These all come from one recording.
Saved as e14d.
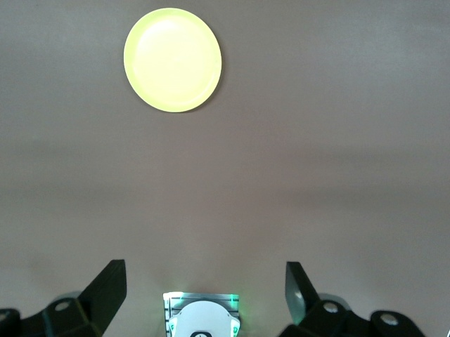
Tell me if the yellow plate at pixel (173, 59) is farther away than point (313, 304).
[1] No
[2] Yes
2
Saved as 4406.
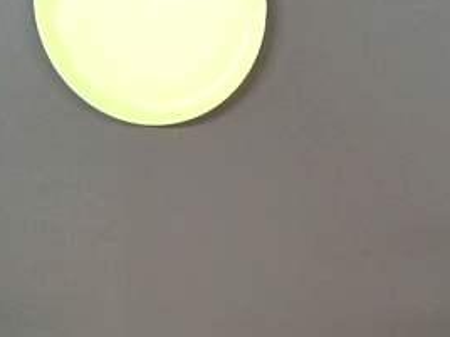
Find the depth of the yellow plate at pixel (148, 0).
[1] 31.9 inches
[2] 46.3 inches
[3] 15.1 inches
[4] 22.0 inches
4
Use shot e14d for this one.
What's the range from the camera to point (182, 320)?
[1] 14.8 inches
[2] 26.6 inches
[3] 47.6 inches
2
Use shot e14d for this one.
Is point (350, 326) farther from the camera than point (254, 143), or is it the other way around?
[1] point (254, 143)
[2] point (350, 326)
1
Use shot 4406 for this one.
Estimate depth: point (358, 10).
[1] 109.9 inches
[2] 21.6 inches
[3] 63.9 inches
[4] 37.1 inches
2
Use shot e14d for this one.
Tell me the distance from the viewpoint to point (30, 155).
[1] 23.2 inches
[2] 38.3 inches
1
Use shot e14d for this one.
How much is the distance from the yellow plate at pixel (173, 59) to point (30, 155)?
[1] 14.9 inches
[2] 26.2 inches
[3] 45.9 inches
1
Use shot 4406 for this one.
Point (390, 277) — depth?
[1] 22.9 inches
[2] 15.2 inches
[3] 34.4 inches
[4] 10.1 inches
1
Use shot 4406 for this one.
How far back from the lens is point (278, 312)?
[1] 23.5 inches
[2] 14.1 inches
1
